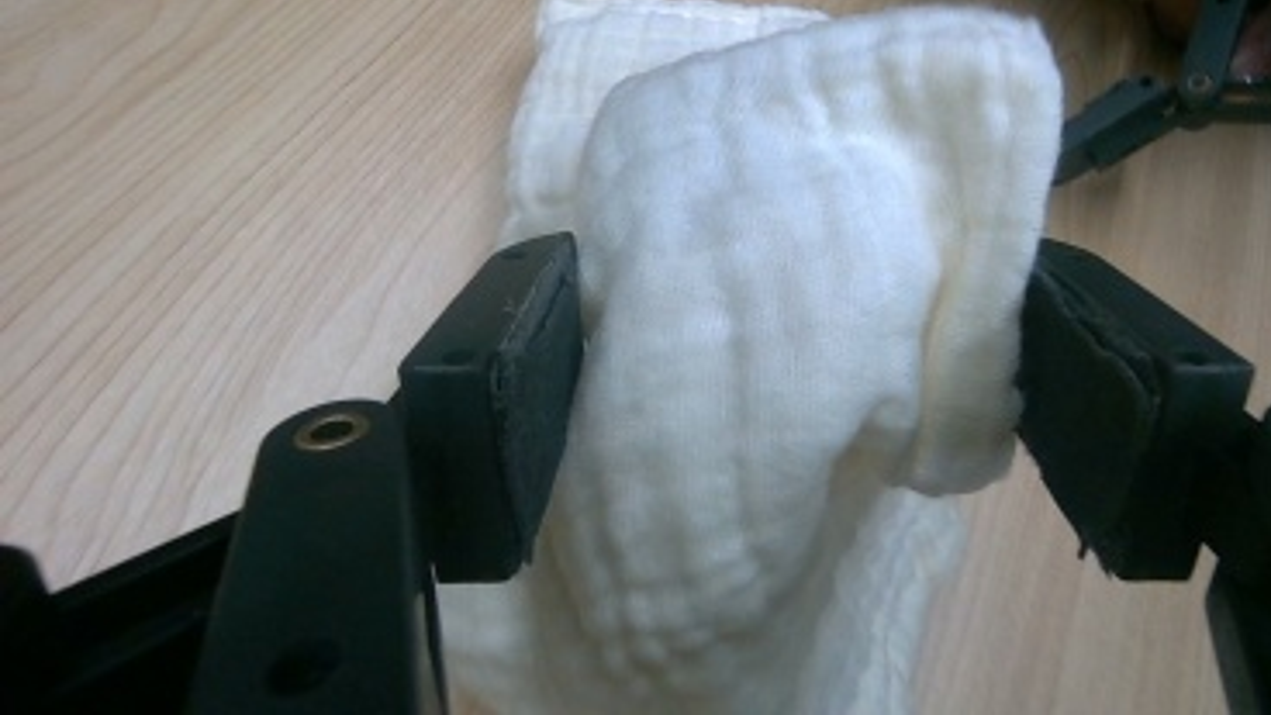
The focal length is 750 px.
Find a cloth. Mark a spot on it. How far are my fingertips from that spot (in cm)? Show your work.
Where the fingertips would meet: at (796, 350), depth ≈ 11.4 cm
Cloth: at (789, 160), depth ≈ 8.8 cm
Forward = object depth − fingertip depth = 8.8 − 11.4 = -2.6 cm
Right of the fingertips ≈ -0.3 cm
Down from the fingertips ≈ -2.4 cm
Straight-line distance = √(forward² + right² + down²) = √((-2.6)² + (-0.3)² + (-2.4)²) = 3.6 cm
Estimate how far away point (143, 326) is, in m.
0.155
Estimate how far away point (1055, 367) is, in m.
0.083
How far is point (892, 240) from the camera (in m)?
0.085
